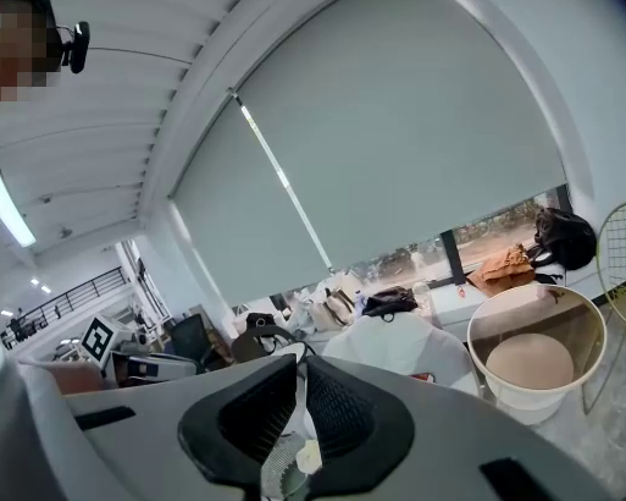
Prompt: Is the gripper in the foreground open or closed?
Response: The gripper is closed.

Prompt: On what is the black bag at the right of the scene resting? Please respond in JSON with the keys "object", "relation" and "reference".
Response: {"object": "black bag", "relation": "on", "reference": "window ledge"}

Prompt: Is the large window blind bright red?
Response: No, it is not.

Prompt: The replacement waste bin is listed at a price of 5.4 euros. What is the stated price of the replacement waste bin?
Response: 5.4 euros

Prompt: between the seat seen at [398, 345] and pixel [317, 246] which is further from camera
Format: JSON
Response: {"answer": "pixel [317, 246]"}

